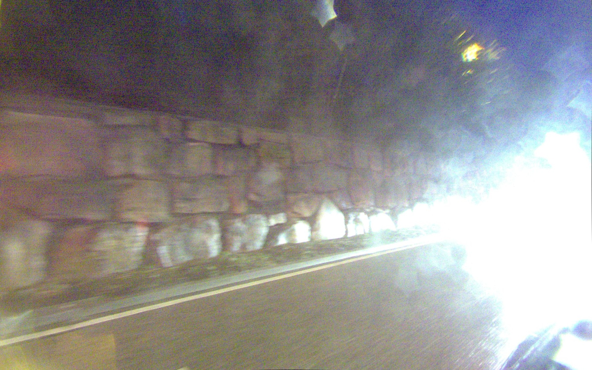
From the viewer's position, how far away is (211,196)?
5.66 meters

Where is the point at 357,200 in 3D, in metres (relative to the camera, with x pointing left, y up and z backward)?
(-1.78, -0.50, -8.35)

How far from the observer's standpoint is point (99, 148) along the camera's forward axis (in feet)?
15.5

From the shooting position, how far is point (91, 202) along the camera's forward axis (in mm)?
4434

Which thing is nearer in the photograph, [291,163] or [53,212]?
[53,212]

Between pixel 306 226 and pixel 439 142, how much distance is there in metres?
17.3

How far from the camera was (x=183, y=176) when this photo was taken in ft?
17.9

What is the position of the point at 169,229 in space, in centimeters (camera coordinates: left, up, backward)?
(205, -78, -511)

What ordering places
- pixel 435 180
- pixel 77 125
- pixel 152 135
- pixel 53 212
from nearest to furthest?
pixel 53 212
pixel 77 125
pixel 152 135
pixel 435 180

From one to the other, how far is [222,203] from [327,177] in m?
2.98

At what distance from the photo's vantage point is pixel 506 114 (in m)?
25.3

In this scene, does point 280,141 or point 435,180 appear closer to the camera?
point 280,141

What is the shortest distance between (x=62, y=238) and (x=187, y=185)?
6.19 ft

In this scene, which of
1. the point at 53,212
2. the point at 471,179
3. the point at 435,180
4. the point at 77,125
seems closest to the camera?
the point at 53,212

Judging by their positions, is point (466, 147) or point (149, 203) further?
point (466, 147)

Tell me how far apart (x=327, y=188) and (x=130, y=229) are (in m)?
4.51

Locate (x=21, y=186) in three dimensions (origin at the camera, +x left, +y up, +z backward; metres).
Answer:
(3.58, -0.06, -4.05)

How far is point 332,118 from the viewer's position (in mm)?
13973

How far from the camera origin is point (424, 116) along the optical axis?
20.9m

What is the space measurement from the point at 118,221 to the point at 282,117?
8.28 m

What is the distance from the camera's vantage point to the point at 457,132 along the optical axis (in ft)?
74.2

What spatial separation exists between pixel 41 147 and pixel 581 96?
57058 millimetres

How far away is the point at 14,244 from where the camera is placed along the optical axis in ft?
12.6
